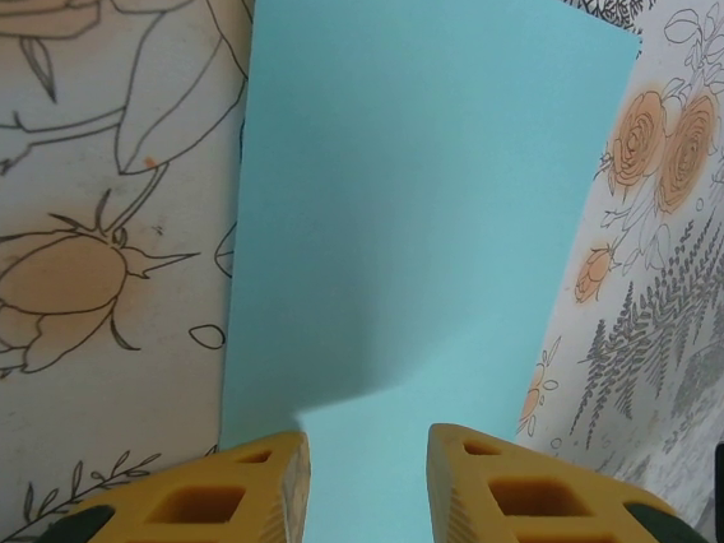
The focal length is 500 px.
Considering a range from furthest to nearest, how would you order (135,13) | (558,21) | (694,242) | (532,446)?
(694,242) > (532,446) > (558,21) > (135,13)

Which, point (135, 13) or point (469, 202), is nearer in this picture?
point (135, 13)

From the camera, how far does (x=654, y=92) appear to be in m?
0.135

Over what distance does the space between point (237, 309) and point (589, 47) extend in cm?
9.3

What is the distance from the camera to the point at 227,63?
0.060 metres

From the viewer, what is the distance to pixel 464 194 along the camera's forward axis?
9.7cm

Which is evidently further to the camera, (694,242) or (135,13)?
(694,242)

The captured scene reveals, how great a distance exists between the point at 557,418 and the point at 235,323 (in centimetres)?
13.9

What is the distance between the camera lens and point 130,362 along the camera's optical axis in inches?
2.60

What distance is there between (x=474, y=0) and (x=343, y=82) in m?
0.029

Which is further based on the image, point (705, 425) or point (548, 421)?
point (705, 425)

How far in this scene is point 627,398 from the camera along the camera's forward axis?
0.723 ft

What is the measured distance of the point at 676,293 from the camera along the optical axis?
21.3cm

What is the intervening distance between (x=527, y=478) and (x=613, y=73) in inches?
3.77

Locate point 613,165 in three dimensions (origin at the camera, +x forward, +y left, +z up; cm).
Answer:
(13.5, -6.8, 2.9)

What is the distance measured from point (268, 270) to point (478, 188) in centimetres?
4.8

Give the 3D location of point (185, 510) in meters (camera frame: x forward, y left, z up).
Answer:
(0.073, 0.026, -0.035)

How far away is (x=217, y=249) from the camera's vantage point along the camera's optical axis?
0.224 ft

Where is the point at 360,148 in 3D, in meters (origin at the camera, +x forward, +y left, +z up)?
(0.077, 0.000, 0.019)

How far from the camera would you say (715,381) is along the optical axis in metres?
0.342

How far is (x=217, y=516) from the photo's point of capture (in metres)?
0.074

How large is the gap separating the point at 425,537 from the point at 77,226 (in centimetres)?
12.5

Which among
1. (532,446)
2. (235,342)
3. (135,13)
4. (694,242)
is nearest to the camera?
(135,13)
